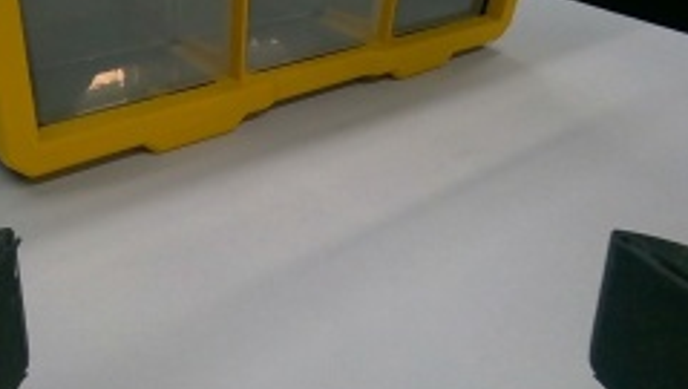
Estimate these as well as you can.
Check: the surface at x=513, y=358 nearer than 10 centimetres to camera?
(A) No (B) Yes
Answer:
(A) No
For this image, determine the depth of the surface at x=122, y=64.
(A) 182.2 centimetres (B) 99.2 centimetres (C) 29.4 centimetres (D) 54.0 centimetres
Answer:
(C) 29.4 centimetres
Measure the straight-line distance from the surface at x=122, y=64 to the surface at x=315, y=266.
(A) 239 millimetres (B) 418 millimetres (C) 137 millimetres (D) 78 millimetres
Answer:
(C) 137 millimetres
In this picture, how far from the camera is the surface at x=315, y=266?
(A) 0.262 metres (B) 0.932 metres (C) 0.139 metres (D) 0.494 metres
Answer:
(A) 0.262 metres
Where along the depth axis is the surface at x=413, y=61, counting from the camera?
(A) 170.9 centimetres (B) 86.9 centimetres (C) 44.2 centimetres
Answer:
(C) 44.2 centimetres
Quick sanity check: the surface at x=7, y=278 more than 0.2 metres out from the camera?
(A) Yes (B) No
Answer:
(B) No
